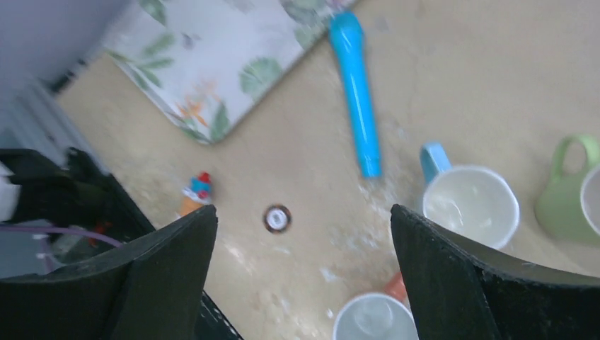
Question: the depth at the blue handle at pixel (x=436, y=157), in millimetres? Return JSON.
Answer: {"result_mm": 308}

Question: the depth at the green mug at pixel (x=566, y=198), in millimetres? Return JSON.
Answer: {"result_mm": 299}

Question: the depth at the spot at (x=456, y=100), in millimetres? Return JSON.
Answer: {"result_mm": 415}

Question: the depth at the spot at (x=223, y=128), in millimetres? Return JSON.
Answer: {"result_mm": 465}

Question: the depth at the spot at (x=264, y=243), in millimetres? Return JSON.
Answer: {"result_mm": 424}

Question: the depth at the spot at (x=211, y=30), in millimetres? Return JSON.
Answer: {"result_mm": 501}

